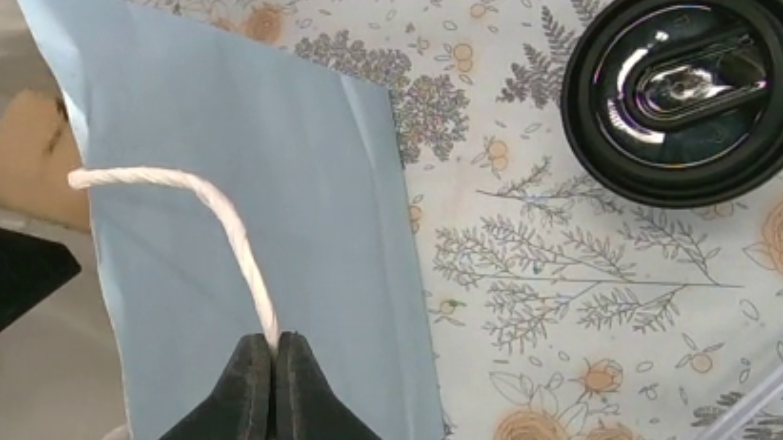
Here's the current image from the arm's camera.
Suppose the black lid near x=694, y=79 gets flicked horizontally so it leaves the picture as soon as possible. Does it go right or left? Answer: Right.
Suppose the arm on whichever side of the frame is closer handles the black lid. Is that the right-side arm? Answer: Yes.
